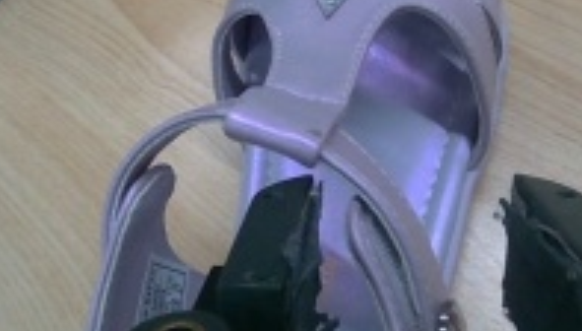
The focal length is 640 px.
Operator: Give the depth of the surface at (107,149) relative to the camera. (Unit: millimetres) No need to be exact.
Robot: Judging by eye, the surface at (107,149) is 193 mm from the camera.
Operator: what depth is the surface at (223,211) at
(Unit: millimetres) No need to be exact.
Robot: The distance between the lens and the surface at (223,211) is 175 mm.
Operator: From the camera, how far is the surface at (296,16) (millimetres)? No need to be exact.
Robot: Seen from the camera, the surface at (296,16) lies at a depth of 131 mm.
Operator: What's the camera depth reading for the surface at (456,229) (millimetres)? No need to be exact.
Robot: The surface at (456,229) appears at a camera distance of 149 mm.
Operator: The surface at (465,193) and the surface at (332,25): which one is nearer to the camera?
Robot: The surface at (465,193) and the surface at (332,25) differ in depth, and the closer of them is the surface at (332,25).
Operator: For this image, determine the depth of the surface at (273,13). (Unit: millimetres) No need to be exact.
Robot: From the viewpoint of this photo, the surface at (273,13) is 134 mm away.
